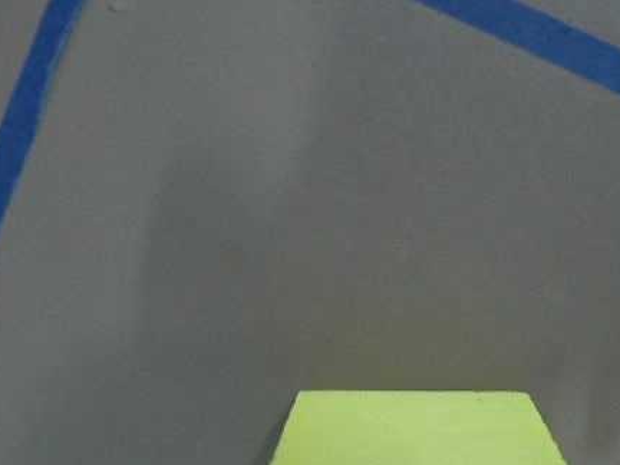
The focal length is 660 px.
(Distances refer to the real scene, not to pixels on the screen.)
<question>From pixel x=124, y=210, how far is pixel x=548, y=366? Tell me briefly.</question>
<answer>~121 millimetres</answer>
<question>how about pixel x=525, y=194, is it farther than 300 millimetres from the camera</question>
<answer>no</answer>
<question>Tell me how far into the scene pixel x=548, y=366 sits, measured from the camera. Answer in a sentence.</question>
<answer>I'd estimate 174 millimetres.</answer>
